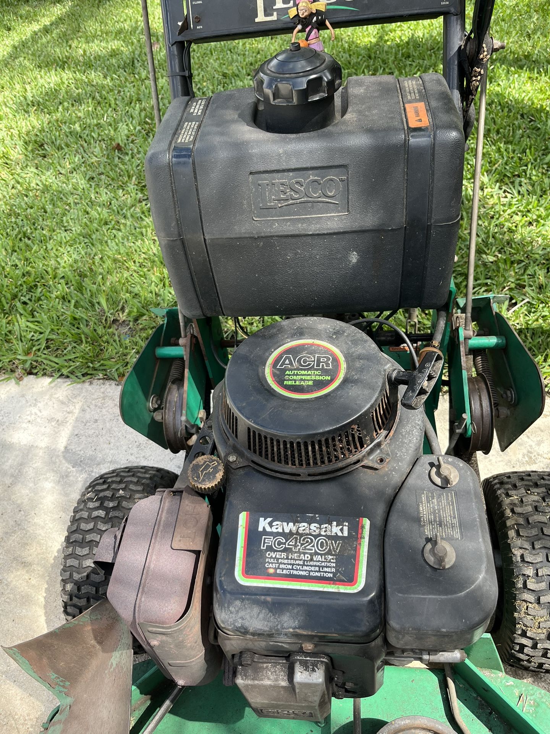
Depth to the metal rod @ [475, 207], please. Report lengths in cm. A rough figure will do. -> I'd say 141 cm.
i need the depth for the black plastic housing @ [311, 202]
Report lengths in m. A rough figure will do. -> Close to 1.23 m.
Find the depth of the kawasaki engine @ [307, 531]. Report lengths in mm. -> The depth is 1093 mm.
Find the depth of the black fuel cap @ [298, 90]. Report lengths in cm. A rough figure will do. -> Somewhere near 119 cm.
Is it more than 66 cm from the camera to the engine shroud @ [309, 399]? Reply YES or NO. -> YES
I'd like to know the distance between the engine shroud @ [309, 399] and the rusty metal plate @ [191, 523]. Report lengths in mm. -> The distance is about 199 mm.
